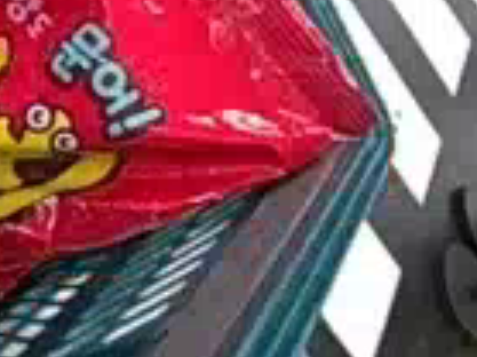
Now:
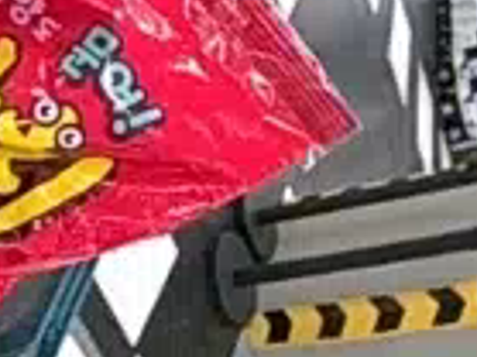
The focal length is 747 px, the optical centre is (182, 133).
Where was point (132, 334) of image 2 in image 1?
out of view
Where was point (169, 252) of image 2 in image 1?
[391, 272]
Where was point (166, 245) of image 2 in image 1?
[387, 266]
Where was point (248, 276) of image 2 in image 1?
out of view
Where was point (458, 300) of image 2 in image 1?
out of view
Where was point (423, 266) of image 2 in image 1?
out of view
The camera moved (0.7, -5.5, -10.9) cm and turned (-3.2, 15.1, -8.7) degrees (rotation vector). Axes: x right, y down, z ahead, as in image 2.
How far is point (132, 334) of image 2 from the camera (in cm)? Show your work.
Same point in image 1: out of view, so can't triangulate
Depth ≈ 195.0 cm
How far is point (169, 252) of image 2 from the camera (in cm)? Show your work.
Same point in image 1: (391, 272)
Lens distortion: small
Corrected for the turn = (391, 272) rotated by (3.2, -15.1, 8.7) degrees = (170, 239)
Shift in y = 239 − 252 = -13 px
Pixels from centre = 239 − 133 = 106 px
Depth = (focal length × move down − pixels from centre × move ahead) / shift = (747 × (-5.5) − 106 × (-10.9)) / (-13) = (-4108.5 − (-1155.4)) / (-13) = -2953.1 / (-13) = 227.2 cm
